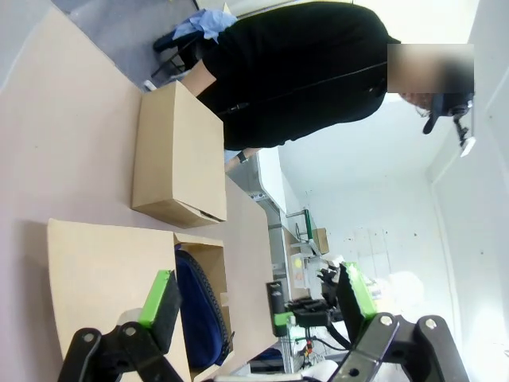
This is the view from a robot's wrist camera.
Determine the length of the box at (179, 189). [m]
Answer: 0.283 meters
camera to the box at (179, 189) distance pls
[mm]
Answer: 450 millimeters
